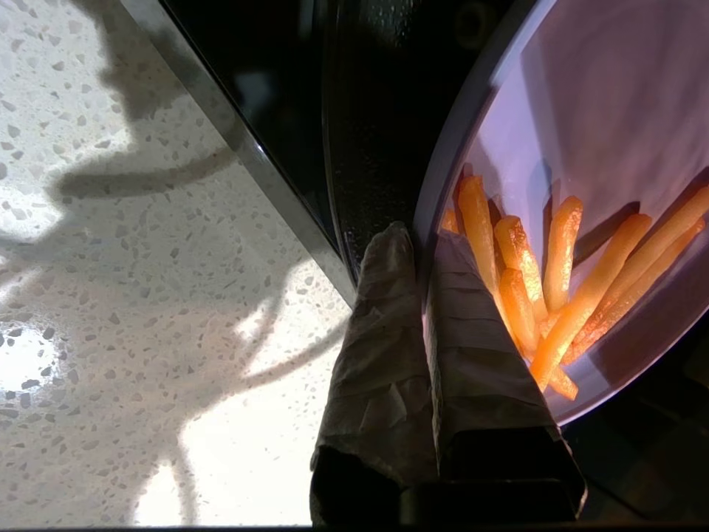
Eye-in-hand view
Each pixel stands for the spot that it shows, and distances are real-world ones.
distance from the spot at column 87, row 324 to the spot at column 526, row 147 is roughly 15.3 cm
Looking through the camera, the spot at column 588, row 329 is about 19.3 cm away.
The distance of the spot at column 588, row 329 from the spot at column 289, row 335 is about 12.5 cm.
